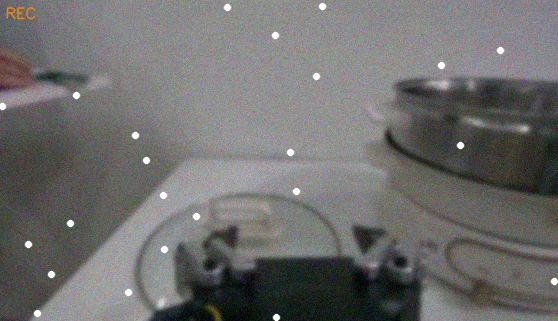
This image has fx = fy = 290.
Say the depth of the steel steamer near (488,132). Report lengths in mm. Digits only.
269

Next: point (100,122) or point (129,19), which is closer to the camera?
point (129,19)

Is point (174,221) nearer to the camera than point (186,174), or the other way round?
point (174,221)

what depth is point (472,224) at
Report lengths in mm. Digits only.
301

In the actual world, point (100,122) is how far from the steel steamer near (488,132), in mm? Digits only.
831

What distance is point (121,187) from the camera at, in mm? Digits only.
830

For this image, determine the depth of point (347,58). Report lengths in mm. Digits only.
635

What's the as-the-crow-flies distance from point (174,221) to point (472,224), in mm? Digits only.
419

